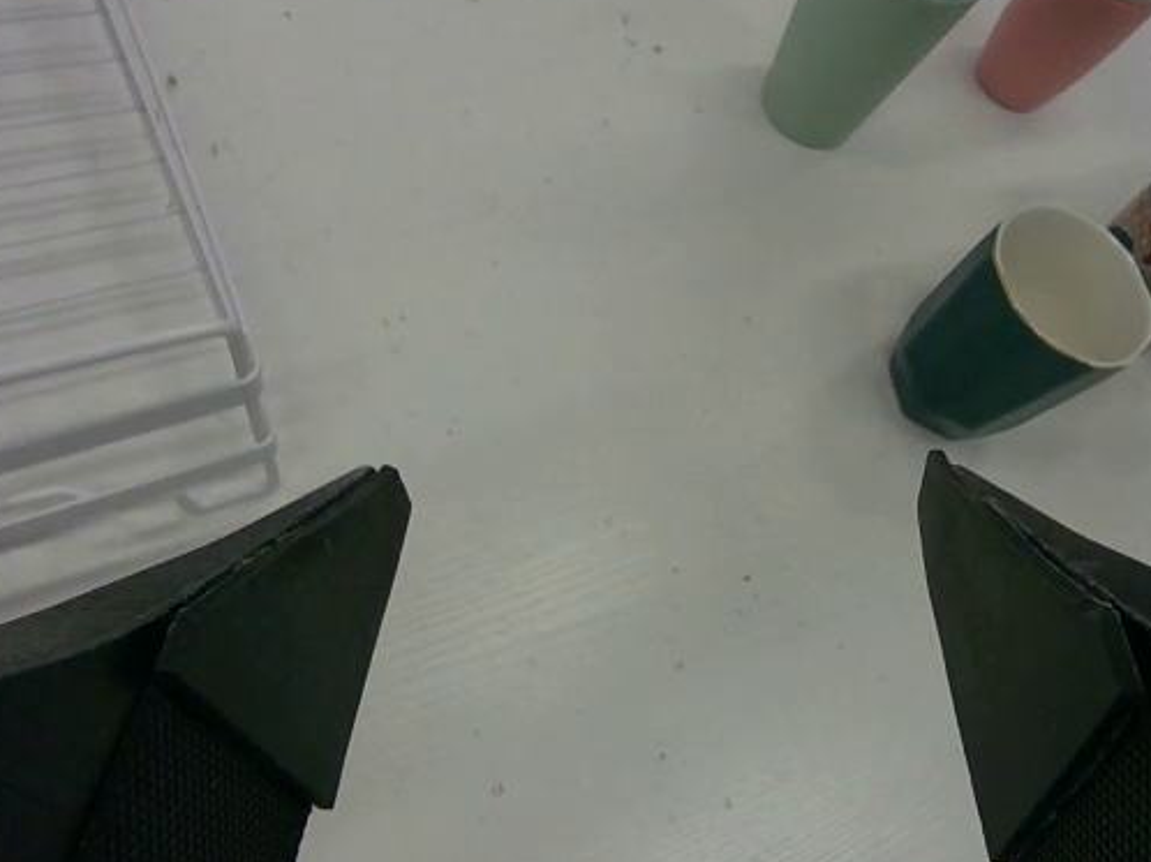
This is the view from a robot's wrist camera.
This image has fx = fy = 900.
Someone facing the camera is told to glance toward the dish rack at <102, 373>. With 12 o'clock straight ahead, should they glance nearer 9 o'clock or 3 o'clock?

3 o'clock

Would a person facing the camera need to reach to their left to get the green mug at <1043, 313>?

yes

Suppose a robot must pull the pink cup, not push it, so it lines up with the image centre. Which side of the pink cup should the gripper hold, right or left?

left

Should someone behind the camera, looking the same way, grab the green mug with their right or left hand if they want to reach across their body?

left

